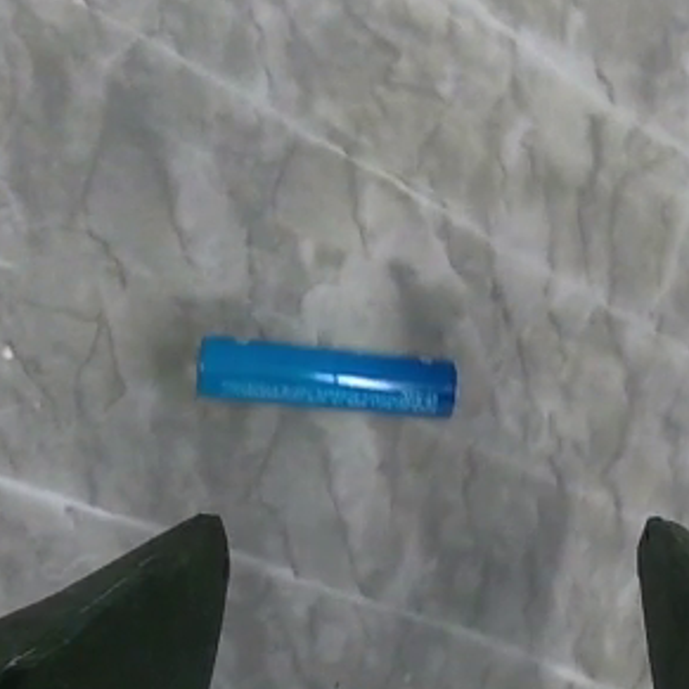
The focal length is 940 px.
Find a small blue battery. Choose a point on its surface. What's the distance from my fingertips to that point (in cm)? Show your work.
Where the fingertips would meet: at (426, 546), depth ≈ 14.9 cm
Small blue battery: at (235, 370), depth ≈ 15.1 cm
Ahead = object depth − fingertip depth = 15.1 − 14.9 = 0.2 cm
Right of the fingertips ≈ -3.1 cm
Down from the fingertips ≈ -2.8 cm
Straight-line distance = √(ahead² + right² + down²) = √(0.2² + (-3.1)² + (-2.8)²) = 4.2 cm
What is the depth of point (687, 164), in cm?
15.7
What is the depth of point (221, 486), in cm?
17.0
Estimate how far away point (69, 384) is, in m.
0.156
